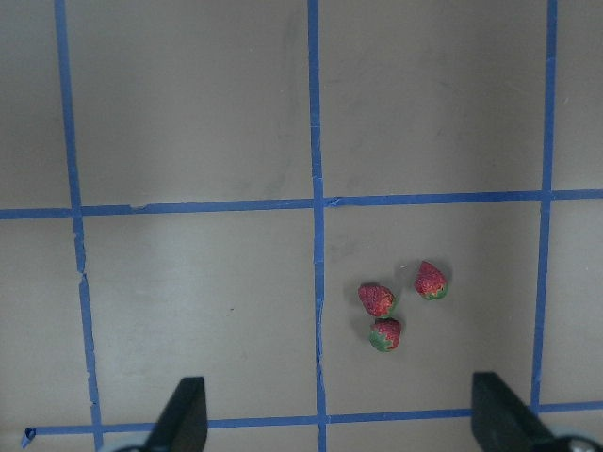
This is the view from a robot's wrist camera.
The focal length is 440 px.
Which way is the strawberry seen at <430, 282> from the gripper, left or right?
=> right
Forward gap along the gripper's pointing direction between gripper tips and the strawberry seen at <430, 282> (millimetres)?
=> 274 mm
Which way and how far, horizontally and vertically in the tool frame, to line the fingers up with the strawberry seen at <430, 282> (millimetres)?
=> 111 mm to the right, 26 mm down
